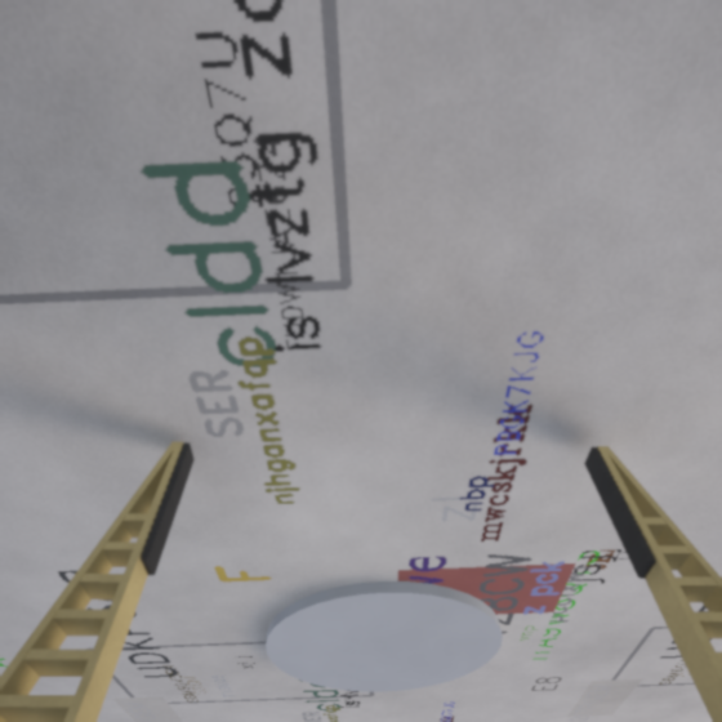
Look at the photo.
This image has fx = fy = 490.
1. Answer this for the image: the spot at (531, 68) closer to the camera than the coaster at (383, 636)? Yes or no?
Yes
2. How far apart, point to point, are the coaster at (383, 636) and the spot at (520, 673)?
84mm
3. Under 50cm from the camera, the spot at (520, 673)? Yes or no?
Yes
